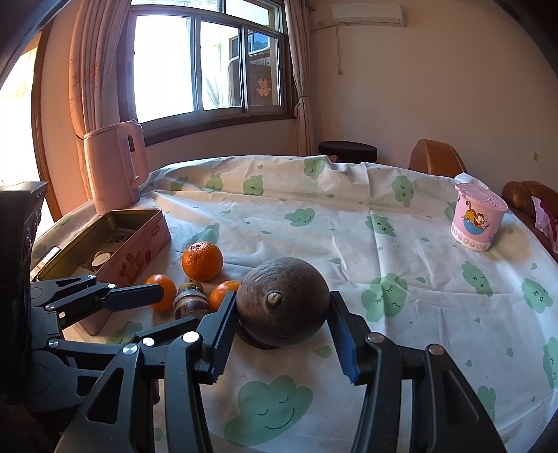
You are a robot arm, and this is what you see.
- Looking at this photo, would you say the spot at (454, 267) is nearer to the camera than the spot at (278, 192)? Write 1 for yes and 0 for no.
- 1
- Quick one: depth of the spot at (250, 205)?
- 37.0 cm
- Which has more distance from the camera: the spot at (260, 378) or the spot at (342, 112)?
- the spot at (342, 112)
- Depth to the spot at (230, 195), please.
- 39.3 cm
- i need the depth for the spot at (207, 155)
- 141.0 cm
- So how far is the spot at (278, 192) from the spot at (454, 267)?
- 32.0 cm
